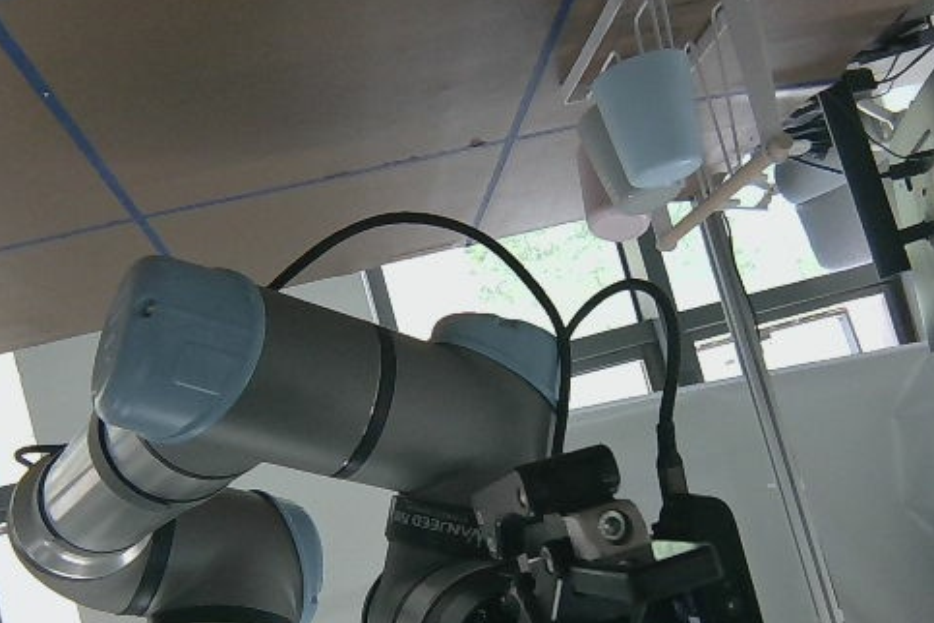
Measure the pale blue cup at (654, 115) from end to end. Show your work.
True size: about 9.4 cm
Endpoints: (632, 59), (680, 179)
Size in pixels = sqrt((680 - 632)^2 + (179 - 59)^2) = 129 px
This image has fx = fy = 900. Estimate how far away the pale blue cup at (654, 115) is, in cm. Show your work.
Depth = focal length * true size / size in pixels = 900 * 9.4 / 129 = 65.6 cm
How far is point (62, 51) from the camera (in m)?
0.591
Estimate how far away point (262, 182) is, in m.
0.901
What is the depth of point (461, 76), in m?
0.785
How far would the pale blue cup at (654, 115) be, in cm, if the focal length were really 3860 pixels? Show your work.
Depth = focal length * true size / size in pixels = 3860 * 9.4 / 129 = 281.3 cm
